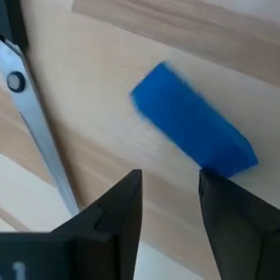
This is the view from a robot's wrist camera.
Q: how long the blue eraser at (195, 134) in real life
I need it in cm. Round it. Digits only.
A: 5
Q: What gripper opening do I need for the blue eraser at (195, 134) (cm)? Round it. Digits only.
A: 2
